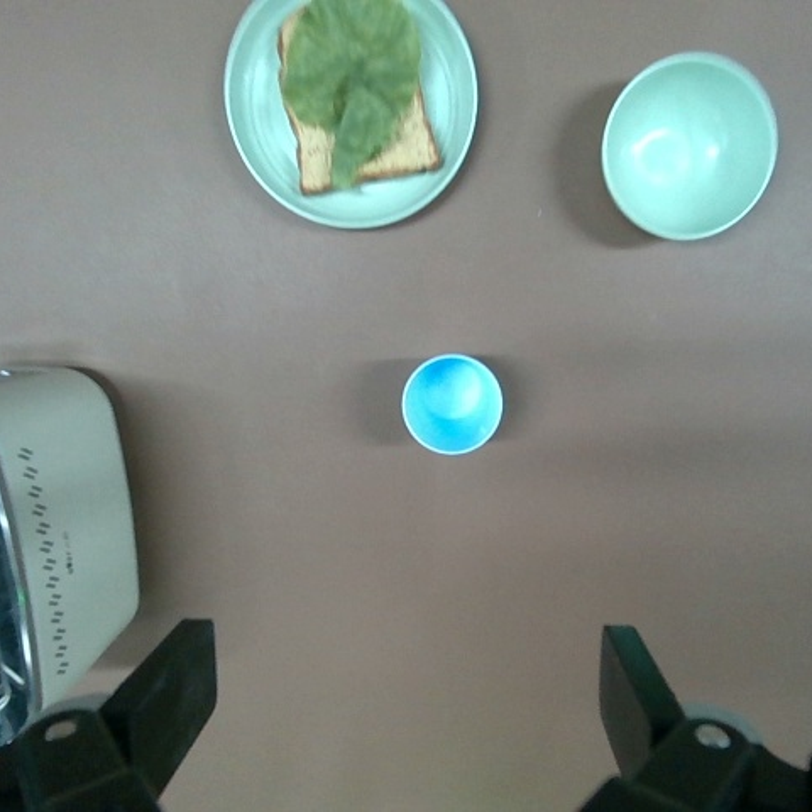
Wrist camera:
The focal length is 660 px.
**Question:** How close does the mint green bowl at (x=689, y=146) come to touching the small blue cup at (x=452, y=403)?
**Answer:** roughly 6.6 in

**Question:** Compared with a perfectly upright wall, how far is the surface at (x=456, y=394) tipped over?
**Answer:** roughly 85 deg

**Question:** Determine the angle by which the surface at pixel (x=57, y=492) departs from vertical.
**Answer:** roughly 1 deg

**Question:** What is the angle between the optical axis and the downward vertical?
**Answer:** roughly 10 deg

